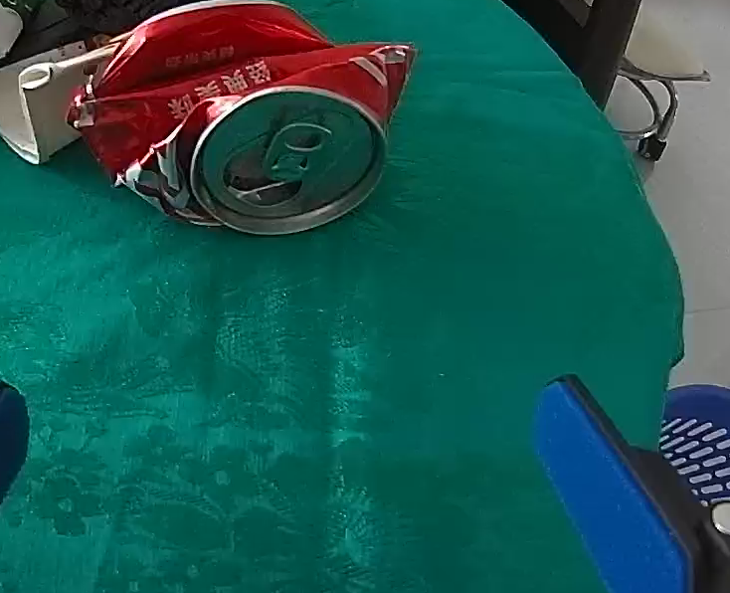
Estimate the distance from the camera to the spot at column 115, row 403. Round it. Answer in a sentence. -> The camera is separated from the spot at column 115, row 403 by 5 in.
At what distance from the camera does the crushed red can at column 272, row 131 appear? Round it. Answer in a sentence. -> From the viewpoint of this photo, the crushed red can at column 272, row 131 is 6 in away.
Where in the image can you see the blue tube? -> No blue tube in view, so I can't say.
